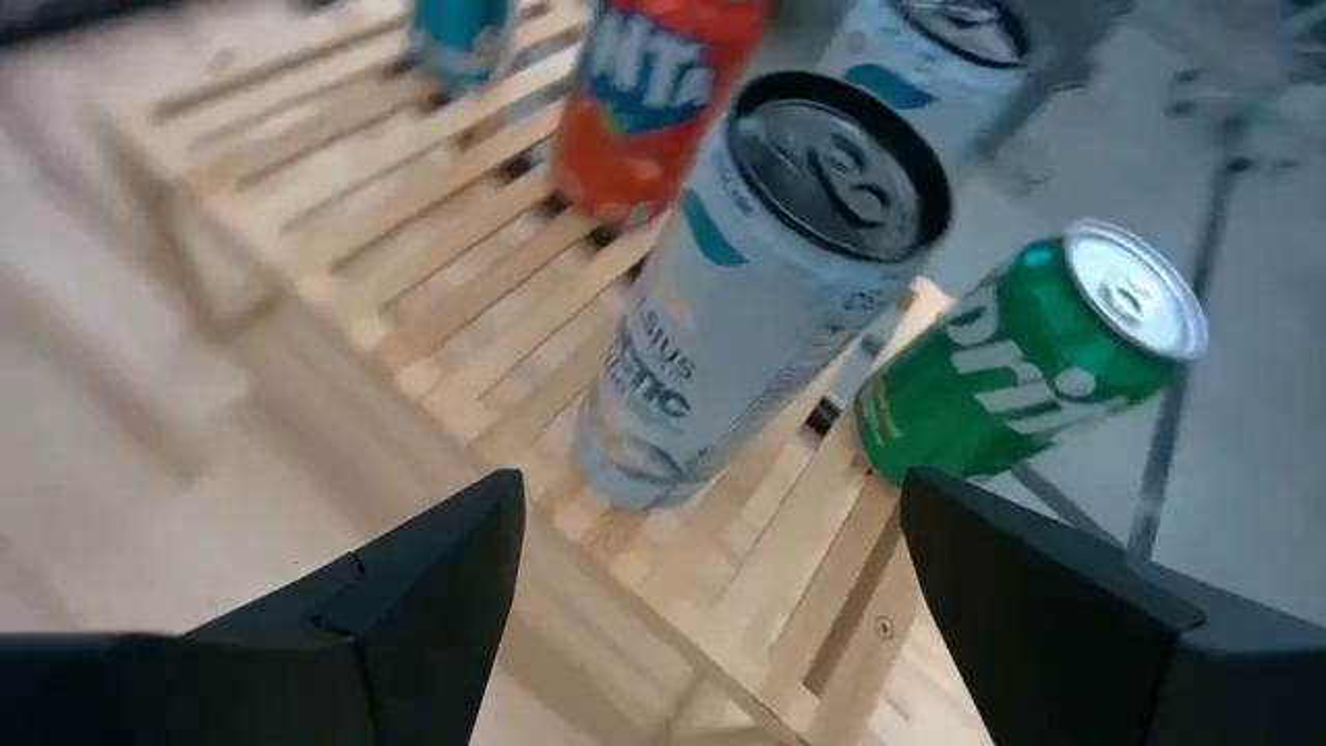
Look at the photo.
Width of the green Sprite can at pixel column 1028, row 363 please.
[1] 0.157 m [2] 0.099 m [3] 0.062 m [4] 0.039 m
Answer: 3
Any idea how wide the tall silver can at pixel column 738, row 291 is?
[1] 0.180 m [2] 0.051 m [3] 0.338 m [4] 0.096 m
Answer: 2
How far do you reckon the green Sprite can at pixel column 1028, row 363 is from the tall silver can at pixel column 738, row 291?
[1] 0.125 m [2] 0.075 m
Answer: 1
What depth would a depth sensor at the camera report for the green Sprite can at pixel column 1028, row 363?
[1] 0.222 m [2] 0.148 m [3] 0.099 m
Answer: 1
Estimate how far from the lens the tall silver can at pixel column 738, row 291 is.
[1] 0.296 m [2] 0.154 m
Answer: 2
